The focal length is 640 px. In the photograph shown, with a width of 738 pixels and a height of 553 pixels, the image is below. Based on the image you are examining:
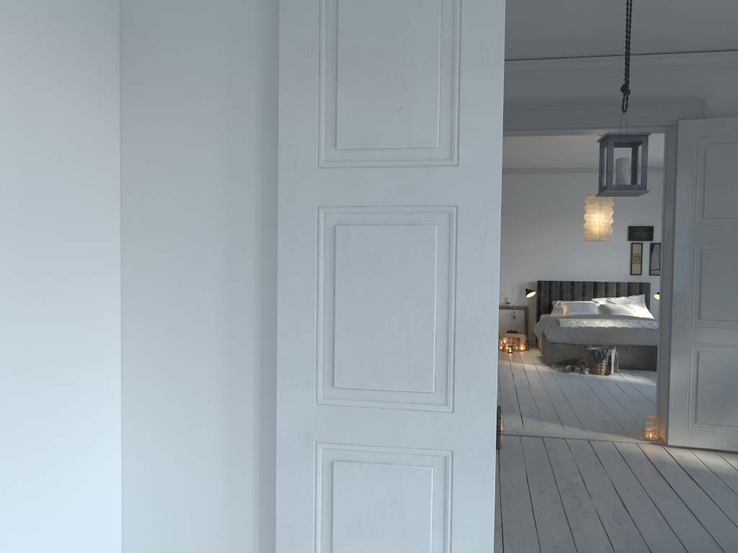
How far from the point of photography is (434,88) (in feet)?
6.05

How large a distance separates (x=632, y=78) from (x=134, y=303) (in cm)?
400

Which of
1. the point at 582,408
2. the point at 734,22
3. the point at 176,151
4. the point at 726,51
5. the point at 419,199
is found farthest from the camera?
the point at 582,408

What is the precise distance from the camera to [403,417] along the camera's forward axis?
1.90m

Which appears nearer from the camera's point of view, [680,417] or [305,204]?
[305,204]

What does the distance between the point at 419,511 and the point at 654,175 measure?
9339 millimetres

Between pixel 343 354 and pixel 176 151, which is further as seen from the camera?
pixel 176 151

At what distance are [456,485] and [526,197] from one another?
8.88 meters

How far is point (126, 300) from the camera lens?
83.9 inches

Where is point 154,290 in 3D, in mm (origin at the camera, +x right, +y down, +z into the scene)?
(-709, 8, 2113)

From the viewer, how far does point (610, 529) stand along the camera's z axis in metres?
3.19

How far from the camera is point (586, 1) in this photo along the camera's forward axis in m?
3.63

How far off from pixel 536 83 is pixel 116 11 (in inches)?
136

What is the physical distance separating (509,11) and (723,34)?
1.50 meters

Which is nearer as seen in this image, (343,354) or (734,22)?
(343,354)

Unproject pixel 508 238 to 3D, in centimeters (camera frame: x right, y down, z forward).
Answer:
(225, -80, 1030)

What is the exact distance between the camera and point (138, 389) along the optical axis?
2138 mm

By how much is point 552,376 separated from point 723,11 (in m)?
4.60

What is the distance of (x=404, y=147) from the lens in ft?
6.13

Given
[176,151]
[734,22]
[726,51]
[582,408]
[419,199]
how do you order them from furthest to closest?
[582,408], [726,51], [734,22], [176,151], [419,199]

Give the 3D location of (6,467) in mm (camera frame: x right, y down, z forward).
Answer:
(-931, 461, 1640)

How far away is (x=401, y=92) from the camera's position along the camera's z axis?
6.11 ft

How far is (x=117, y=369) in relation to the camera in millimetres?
2124
